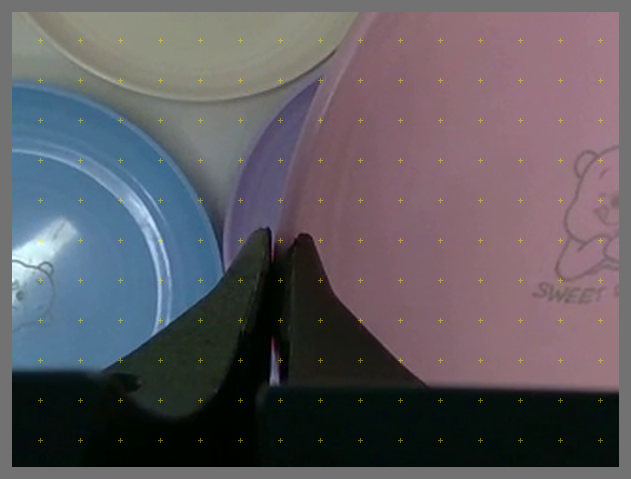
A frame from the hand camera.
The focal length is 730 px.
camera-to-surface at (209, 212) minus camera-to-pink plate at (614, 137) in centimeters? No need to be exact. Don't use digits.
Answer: Eighteen centimetres.
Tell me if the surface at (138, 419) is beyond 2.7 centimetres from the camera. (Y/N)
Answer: Y.
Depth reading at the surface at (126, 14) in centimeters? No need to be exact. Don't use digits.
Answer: Thirty-five centimetres.
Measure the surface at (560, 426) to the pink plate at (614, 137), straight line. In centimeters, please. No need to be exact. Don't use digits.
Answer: Sixteen centimetres.
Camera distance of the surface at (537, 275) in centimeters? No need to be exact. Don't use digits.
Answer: Nineteen centimetres.
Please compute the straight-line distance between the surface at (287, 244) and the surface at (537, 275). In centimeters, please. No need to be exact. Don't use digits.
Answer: Eight centimetres.
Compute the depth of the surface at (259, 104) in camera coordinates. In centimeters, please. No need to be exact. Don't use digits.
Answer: Thirty-seven centimetres.
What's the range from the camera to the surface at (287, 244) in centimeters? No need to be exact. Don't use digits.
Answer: Fourteen centimetres.
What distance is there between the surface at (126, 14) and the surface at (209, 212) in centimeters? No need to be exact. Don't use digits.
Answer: Eleven centimetres.
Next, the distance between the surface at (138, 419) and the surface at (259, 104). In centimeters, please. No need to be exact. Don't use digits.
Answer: Thirty-four centimetres.
